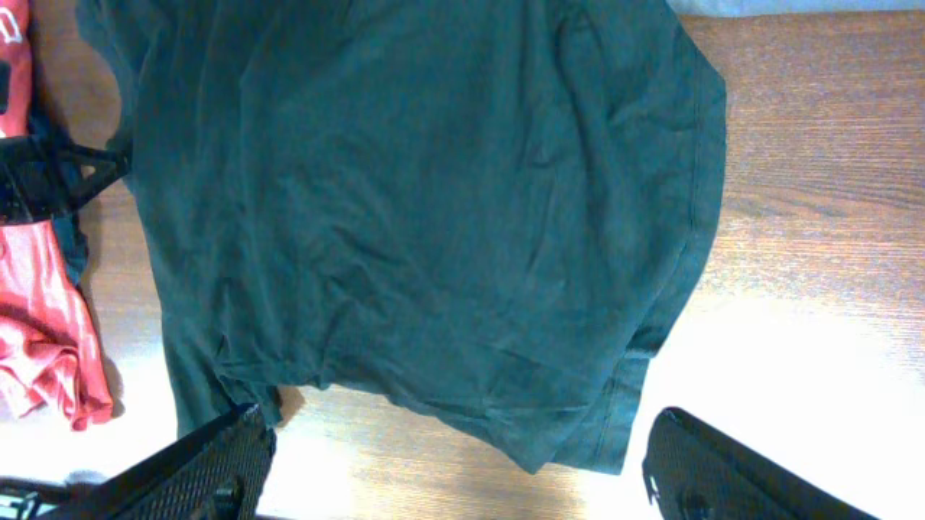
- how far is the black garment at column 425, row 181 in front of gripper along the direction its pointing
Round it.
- 34 cm
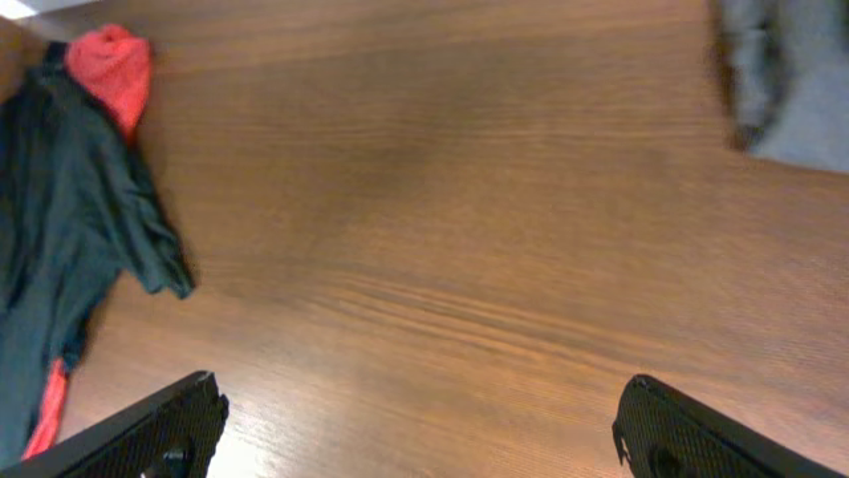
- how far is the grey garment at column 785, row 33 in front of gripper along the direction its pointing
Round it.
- 23 cm
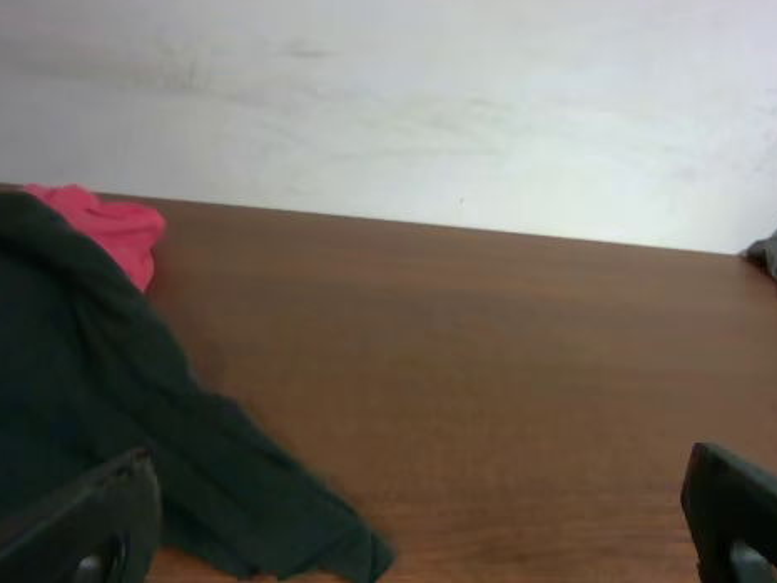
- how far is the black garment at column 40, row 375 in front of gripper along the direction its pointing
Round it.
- 18 cm
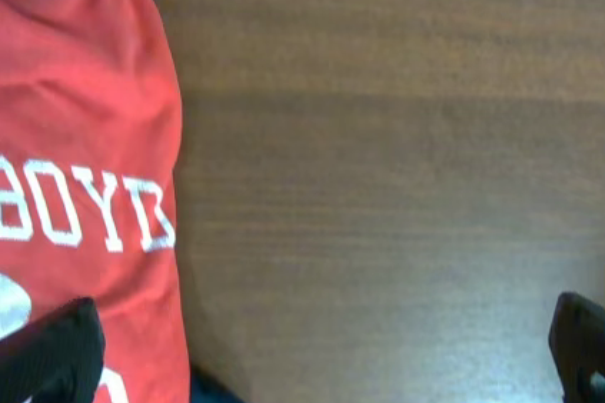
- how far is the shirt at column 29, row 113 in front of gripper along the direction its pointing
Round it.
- 13 cm
